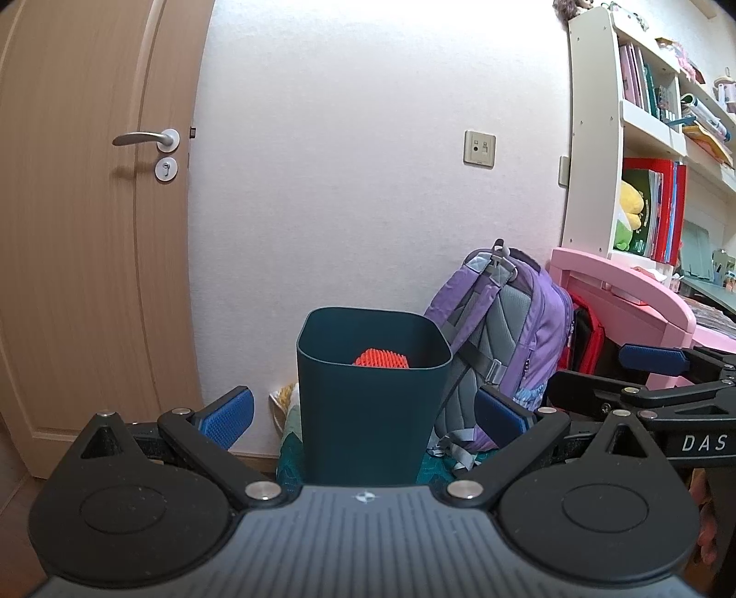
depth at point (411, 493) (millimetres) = 58
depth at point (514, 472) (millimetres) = 62
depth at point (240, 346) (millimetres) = 872
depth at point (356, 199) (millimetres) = 781
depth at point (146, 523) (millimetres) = 42
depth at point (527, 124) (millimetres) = 743
